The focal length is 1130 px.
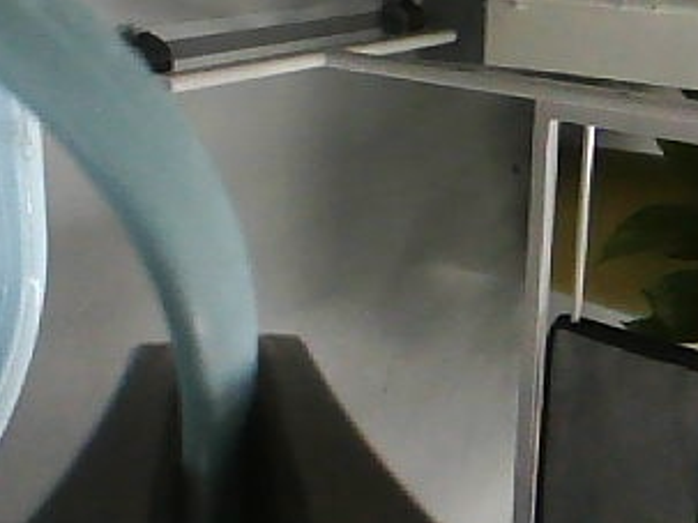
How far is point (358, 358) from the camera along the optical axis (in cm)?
187.9

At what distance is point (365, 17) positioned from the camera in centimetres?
167.5

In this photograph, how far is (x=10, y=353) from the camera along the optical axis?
30.6cm

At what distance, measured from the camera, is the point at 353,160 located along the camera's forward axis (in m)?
1.743

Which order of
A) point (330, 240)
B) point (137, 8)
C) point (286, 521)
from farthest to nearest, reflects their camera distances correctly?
1. point (330, 240)
2. point (137, 8)
3. point (286, 521)

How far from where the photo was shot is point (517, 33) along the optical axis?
1694 mm

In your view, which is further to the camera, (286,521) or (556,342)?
(556,342)

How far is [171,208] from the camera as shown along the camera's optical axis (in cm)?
9.2

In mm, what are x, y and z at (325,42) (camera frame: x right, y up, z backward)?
(-31, 312, -1592)

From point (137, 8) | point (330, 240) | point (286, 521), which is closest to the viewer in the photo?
point (286, 521)

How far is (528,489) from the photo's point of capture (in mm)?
1460

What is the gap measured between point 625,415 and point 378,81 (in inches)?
26.01

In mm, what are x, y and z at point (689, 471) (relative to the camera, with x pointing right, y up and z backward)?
(361, -220, -1303)

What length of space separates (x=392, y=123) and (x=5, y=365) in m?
1.529

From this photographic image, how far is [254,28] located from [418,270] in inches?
25.02

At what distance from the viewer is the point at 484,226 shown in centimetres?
212.7

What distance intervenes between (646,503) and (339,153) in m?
0.656

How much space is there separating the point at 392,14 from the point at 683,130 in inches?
25.07

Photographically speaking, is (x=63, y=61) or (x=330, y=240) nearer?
(x=63, y=61)

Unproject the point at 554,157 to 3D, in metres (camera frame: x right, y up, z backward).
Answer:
(0.230, 0.119, -1.307)

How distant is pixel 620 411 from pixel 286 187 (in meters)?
0.554

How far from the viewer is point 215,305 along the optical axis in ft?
0.312

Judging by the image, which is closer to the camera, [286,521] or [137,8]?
[286,521]
